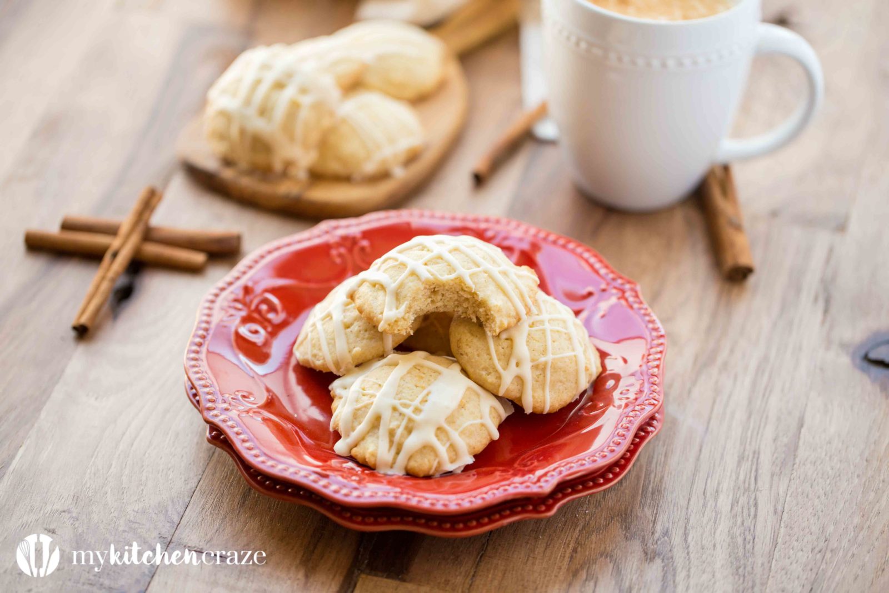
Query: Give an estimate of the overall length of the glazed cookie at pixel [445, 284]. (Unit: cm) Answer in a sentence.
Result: At its longest, the glazed cookie at pixel [445, 284] measures roughly 7.3 cm.
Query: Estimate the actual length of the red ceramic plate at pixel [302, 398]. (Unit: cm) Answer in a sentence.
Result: Taking its longest dimension, the red ceramic plate at pixel [302, 398] measures about 19.9 cm.
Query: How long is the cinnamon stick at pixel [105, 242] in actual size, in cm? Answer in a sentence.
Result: The actual length of the cinnamon stick at pixel [105, 242] is close to 9.1 cm.
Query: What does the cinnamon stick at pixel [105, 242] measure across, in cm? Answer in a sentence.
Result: The breadth of the cinnamon stick at pixel [105, 242] is about 1.1 cm.
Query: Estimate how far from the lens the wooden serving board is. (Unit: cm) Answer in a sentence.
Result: Relative to the camera, the wooden serving board sits at a depth of 68.0 cm.
